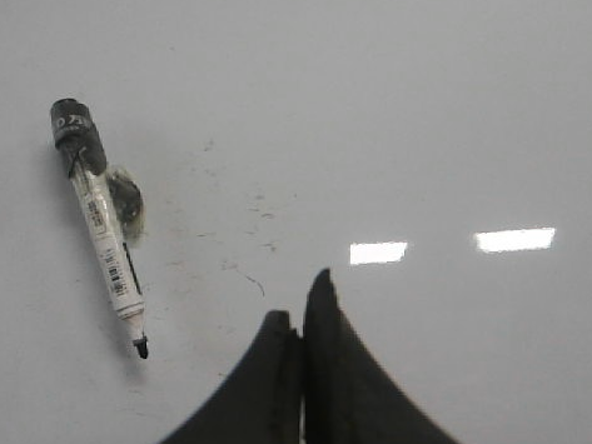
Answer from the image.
In this picture, how far from the camera is the surface at [91, 86]? No need to be exact.
=> Maybe 35cm.
the depth at the surface at [302, 200]? No need to be exact.
=> 34cm, roughly.
How far back from the lens is the surface at [34, 113]? No need to be exact.
=> 34cm.
Measure the surface at [591, 378] to the surface at [117, 49], straight line. No need to be exact.
=> It comes to 31cm.
What depth does the camera see the surface at [35, 181] at? No need to be exact.
=> The depth is 34cm.
distance from camera to the surface at [591, 378]? No need to be exact.
=> Looks like 32cm.
Say how far the surface at [302, 200] is from the surface at [590, 294]. No need to be exact.
=> Looks like 16cm.
I want to know how far the surface at [590, 294] is from the camera. No need to be exact.
=> Maybe 32cm.
